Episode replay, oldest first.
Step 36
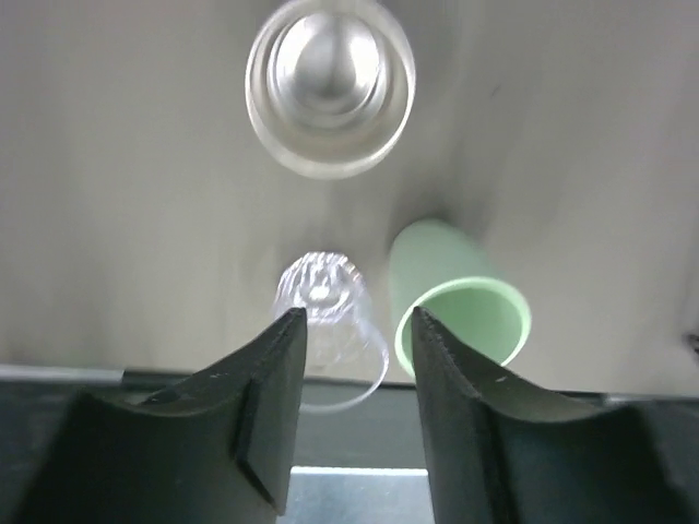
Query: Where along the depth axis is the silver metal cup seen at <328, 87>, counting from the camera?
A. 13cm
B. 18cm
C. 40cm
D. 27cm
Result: D
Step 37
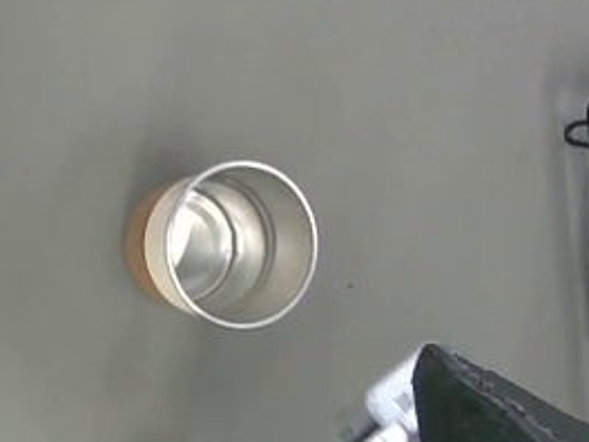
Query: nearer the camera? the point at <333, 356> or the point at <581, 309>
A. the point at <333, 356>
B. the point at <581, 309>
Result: A
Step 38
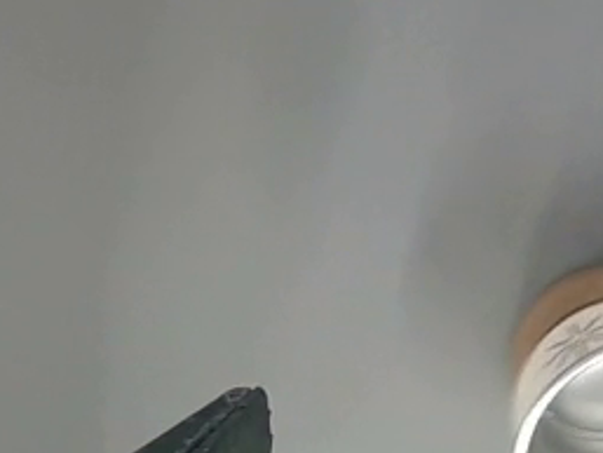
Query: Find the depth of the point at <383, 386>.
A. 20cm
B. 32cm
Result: B
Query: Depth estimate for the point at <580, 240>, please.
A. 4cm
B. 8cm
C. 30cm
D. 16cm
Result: C
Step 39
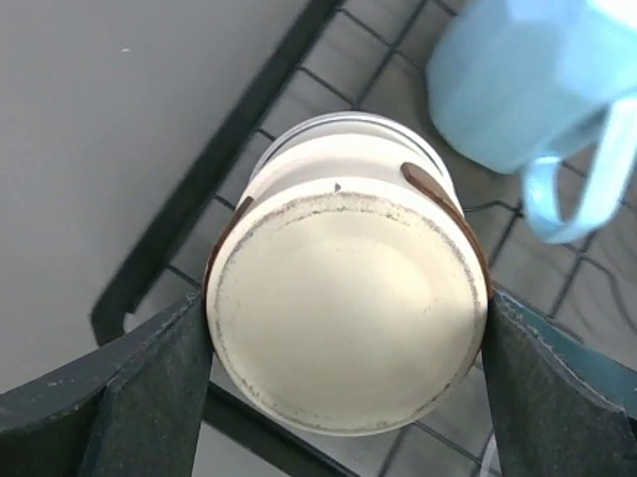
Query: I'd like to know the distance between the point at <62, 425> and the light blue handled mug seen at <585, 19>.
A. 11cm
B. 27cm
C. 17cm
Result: C
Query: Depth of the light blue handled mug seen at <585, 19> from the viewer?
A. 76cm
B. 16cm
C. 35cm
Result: B
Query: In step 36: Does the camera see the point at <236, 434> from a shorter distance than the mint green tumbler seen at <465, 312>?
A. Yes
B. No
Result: A
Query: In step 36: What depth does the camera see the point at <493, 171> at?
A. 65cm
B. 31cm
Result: B
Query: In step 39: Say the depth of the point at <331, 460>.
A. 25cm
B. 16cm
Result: A
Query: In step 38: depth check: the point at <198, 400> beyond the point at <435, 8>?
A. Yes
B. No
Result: A
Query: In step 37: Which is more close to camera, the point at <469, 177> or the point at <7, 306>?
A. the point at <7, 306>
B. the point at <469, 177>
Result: A
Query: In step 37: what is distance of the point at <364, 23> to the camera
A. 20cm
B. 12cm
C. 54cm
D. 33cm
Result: C
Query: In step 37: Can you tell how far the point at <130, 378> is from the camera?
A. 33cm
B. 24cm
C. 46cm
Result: C
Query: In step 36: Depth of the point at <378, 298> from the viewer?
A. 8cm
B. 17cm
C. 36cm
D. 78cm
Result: C
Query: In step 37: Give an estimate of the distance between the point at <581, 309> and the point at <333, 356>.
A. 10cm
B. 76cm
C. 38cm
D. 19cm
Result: D
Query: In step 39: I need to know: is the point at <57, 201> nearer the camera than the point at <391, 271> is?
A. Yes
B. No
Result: B
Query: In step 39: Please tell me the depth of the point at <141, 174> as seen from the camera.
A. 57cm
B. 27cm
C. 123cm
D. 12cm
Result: B
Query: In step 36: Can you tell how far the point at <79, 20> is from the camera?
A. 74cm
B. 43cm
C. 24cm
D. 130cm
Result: C
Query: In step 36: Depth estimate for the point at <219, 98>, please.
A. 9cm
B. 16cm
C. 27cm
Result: C
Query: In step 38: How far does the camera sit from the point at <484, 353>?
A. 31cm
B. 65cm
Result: A
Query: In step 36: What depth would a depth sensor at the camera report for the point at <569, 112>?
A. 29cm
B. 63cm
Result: A
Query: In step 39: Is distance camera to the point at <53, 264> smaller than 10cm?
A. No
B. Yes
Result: A
